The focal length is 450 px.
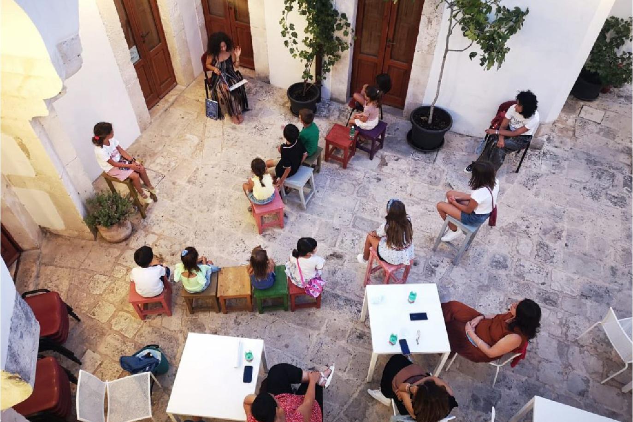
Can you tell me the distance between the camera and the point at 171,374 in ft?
15.8

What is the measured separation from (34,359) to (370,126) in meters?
4.97

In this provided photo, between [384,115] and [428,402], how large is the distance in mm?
5341

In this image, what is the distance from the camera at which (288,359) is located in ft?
16.1

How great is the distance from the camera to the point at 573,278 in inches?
223

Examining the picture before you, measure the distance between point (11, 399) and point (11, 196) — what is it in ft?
10.5

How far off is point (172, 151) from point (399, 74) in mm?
3896

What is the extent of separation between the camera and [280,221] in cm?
602

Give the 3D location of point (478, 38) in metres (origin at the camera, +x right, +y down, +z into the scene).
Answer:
(2.05, -2.19, 5.73)

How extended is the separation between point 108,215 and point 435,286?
400 centimetres

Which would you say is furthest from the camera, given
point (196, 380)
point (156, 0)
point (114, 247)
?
point (156, 0)

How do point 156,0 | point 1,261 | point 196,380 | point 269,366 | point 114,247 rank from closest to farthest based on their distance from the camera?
point 1,261, point 196,380, point 269,366, point 114,247, point 156,0

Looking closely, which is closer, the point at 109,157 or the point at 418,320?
the point at 418,320

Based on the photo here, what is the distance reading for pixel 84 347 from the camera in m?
5.01

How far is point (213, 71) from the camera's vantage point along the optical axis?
7.21 m

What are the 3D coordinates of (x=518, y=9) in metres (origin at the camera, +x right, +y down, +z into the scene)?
(2.52, -2.51, 5.64)

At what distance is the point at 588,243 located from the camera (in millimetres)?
6039

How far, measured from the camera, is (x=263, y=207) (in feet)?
18.8

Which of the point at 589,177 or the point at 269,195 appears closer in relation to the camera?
the point at 269,195

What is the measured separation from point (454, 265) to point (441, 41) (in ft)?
10.6

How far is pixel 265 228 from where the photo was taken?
610 cm

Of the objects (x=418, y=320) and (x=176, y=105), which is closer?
(x=418, y=320)

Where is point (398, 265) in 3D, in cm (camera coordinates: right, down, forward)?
(92, 61, 509)
